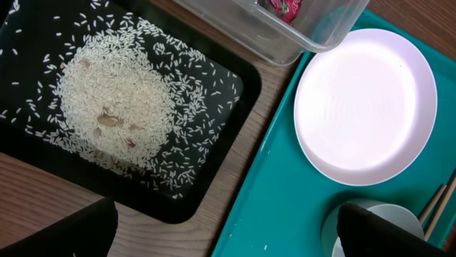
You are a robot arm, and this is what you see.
### If the fingertips moved straight toward the black tray seen at (236,77) and could travel 40 centimeters, would they reach it? Return a boolean.
True

### In the picture, do the jaws of the gripper sit to the left or to the right of the bowl seen at (399,213)?
left

### robot gripper, avoid the bowl seen at (399,213): which vertical image direction?
up

### Would a 30 centimeters forward shift leave the gripper's fingertips beyond the bowl seen at (399,213)? Return a boolean.
True

